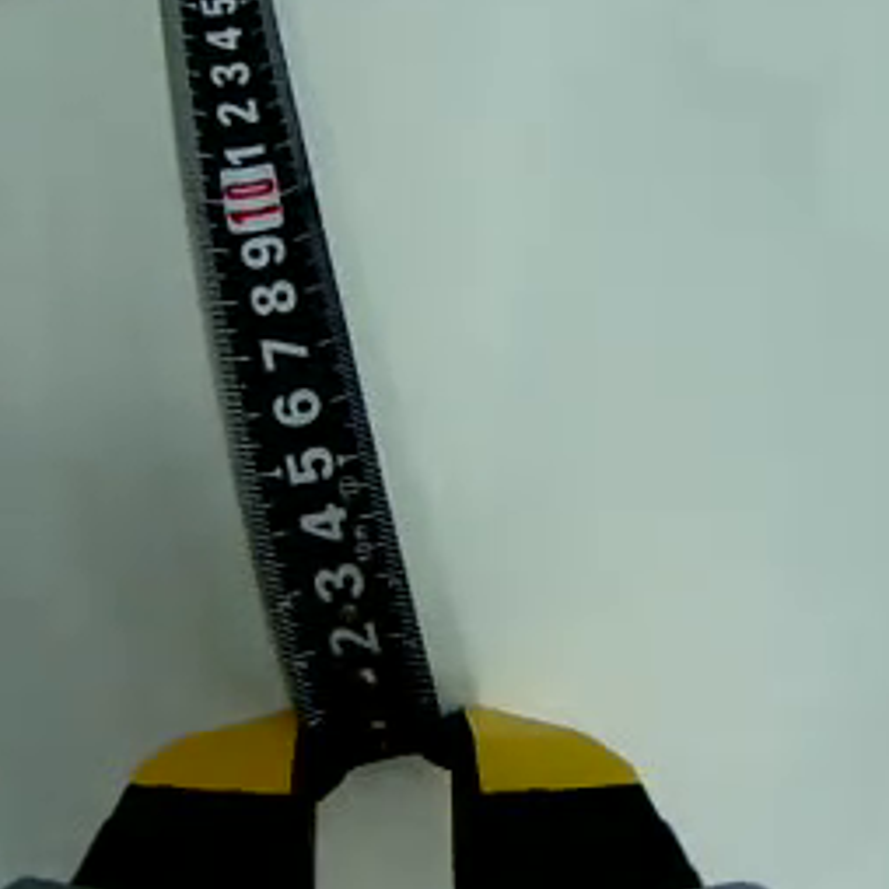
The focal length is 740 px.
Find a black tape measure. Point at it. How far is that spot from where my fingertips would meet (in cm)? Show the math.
Where the fingertips would meet: pixel (416, 703), depth: about 12.5 cm
Black tape measure: pixel (306, 470), depth: about 12.0 cm
Ahead = object depth - fingertip depth = 12.0 - 12.5 = -0.5 cm
Right of the fingertips: about -1.8 cm
Down from the fingertips: about -4.4 cm
Distance = sqrt(ahead^2 + right^2 + down^2) = sqrt((-0.5)^2 + (-1.8)^2 + (-4.4)^2) = 4.8 cm
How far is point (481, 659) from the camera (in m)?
0.127
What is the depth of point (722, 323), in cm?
13.8
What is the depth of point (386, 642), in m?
0.113
